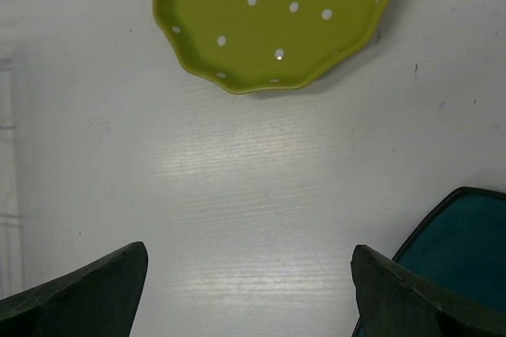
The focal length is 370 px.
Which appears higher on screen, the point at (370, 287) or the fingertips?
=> The fingertips.
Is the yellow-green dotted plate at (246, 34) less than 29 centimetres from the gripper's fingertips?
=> Yes.
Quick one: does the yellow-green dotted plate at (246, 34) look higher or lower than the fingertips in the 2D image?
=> Higher.
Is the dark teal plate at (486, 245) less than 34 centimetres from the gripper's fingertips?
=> Yes.
